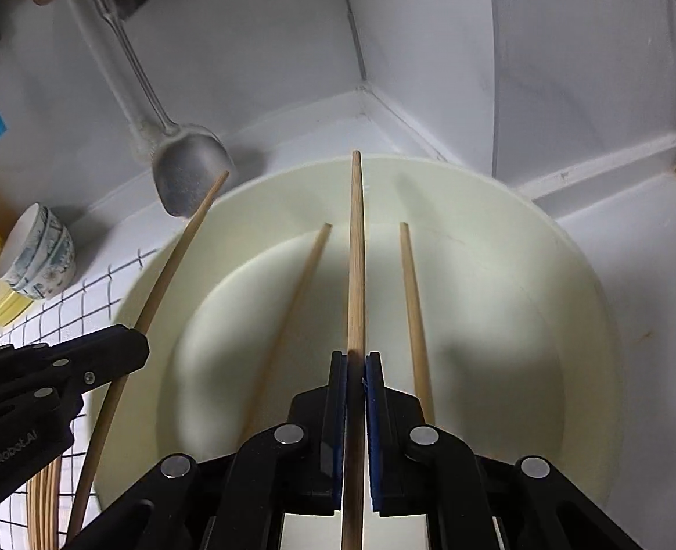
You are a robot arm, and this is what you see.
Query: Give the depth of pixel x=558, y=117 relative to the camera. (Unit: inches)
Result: 7.8 in
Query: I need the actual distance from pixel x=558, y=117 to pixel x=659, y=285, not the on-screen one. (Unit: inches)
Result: 6.1 in
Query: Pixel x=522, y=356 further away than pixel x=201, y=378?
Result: No
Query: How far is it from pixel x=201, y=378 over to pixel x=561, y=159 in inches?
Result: 12.4 in
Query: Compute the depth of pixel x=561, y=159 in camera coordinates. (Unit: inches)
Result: 9.1 in
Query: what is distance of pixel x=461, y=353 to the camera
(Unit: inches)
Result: 7.6 in
